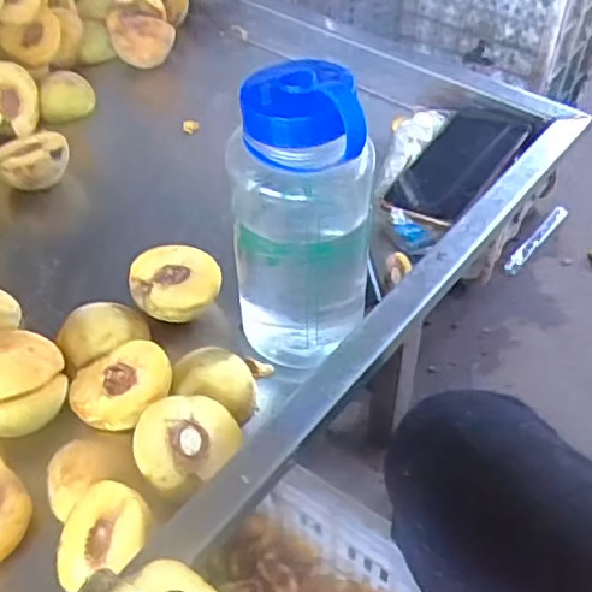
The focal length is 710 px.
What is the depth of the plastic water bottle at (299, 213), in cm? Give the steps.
Edges: (299, 59), (299, 367)
Real size ≈ 20.0 cm
Apparent size = 367 − 59 = 308 px
Depth = focal length × real size / apparent size = 710 × 20.0 / 308 = 46.1 cm
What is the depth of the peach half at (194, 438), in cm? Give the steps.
Edges: (132, 444), (242, 444)
Real size ≈ 7.1 cm
Apparent size = 242 − 132 = 110 px
Depth = focal length × real size / apparent size = 710 × 7.1 / 110 = 45.8 cm
